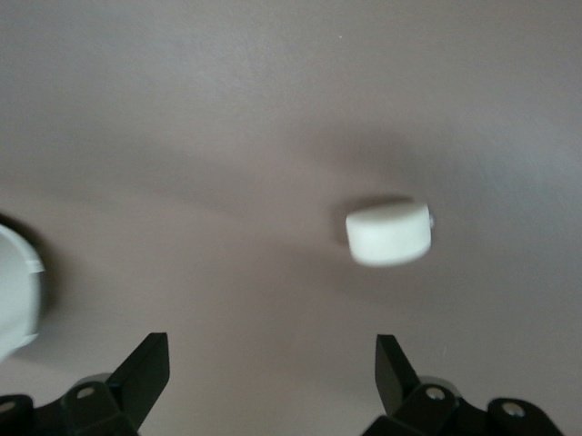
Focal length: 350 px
Input: i need the depth for the bun seen at (388,233)
Output: 25.5 cm from the camera.
Input: Distance of the point at (162,217) from the lens?
Output: It's 30.0 cm away.
Input: Camera distance of the point at (213,103)?
Output: 26.8 cm or so.
Input: Depth ordering question: the point at (138,42) in front of the point at (75,300) relative to the camera?
Output: yes
Input: Depth to the point at (236,402), please.
Output: 35.8 cm from the camera.
Input: Find the depth of the point at (468,205).
Output: I'd estimate 28.0 cm.
Input: Find the distance between the bun seen at (388,233) and the point at (213,103).
Output: Looks like 16.4 cm.
